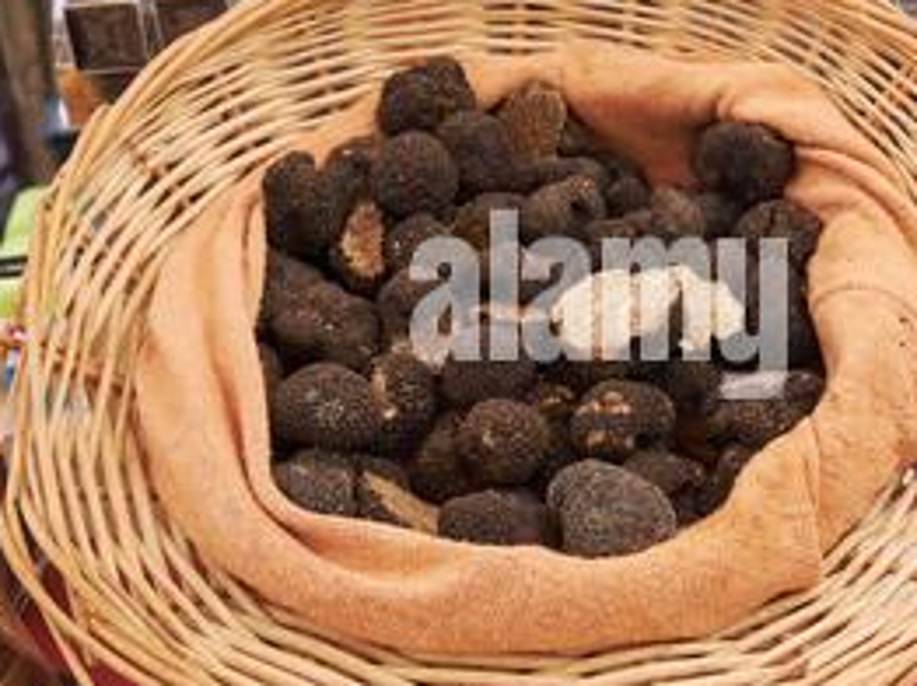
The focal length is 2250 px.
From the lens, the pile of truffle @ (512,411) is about 0.916m away.
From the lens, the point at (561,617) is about 0.829m away.
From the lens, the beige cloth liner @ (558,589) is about 0.829m away.
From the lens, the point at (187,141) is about 1.034m away.
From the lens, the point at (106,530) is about 0.869m away.
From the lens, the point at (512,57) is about 1.083m away.
